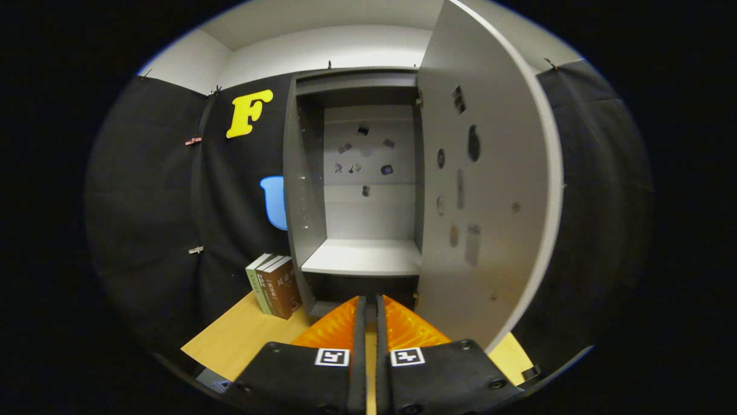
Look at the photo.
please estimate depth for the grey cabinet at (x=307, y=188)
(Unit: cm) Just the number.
58.1
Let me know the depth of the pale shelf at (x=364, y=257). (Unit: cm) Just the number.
56.6
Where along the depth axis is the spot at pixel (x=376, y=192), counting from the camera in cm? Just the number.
73.5
